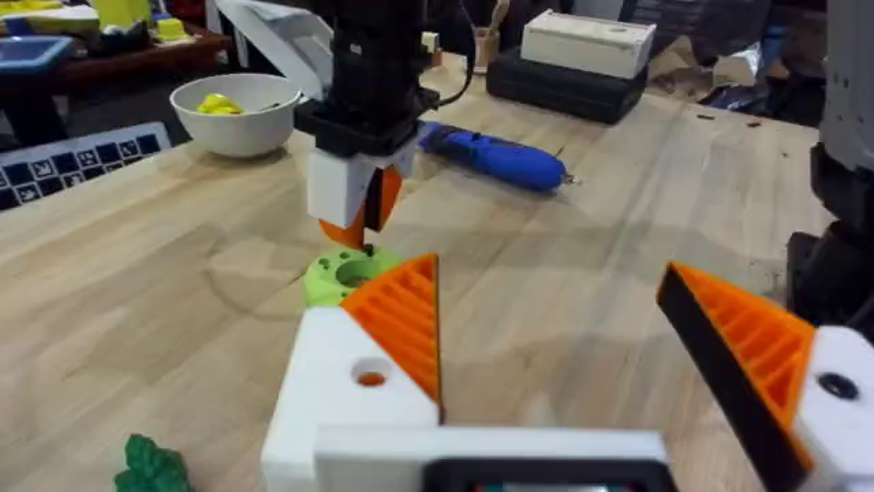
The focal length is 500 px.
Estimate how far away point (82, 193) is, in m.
0.545
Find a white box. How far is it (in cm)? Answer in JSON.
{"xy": [602, 47], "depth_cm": 76.6}
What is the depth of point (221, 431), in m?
0.319
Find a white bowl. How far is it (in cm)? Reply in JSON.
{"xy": [238, 135], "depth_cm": 57.1}
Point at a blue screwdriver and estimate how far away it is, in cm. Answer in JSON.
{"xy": [511, 161], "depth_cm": 57.6}
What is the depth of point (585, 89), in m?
0.761
